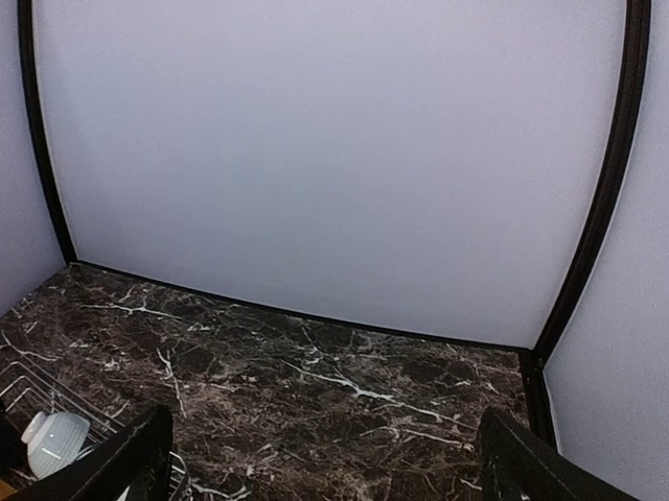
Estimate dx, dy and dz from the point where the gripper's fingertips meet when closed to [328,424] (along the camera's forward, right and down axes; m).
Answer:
(0.378, 0.005, 0.195)

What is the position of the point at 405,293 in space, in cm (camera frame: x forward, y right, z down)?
(63.6, 14.6, 7.7)

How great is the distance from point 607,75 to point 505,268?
0.362 meters

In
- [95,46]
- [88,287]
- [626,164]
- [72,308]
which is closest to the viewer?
[626,164]

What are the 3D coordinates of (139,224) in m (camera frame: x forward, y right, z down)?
(0.727, -0.414, -0.059)

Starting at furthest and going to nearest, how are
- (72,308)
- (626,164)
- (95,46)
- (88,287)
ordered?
(88,287) → (72,308) → (95,46) → (626,164)

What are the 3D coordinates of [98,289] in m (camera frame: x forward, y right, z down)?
(0.722, -0.528, 0.090)

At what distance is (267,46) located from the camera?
19.10 inches

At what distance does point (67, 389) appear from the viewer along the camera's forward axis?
1.544 feet

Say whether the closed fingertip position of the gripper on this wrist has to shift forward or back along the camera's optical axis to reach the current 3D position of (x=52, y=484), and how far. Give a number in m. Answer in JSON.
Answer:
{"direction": "back", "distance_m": 0.046}

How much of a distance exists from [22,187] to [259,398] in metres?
0.778

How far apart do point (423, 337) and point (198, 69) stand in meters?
0.622

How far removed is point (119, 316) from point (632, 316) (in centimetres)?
88.3

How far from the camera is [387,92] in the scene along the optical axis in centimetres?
48.0

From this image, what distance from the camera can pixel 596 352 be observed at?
1.365ft

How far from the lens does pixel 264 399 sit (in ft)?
1.669

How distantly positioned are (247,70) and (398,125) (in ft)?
0.833

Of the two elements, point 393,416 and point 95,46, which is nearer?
point 393,416

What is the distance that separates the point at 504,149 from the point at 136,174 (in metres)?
0.686

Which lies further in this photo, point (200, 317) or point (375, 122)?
point (200, 317)

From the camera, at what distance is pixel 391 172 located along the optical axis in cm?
53.8

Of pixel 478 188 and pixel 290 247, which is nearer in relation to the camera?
pixel 478 188

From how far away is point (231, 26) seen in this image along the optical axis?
479 mm

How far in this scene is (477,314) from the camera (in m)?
0.617

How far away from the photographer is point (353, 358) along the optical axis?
1.932 ft

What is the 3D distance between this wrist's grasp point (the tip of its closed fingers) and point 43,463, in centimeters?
41.0

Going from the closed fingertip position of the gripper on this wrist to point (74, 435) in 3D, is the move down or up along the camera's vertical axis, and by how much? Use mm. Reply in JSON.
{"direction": "down", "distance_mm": 163}
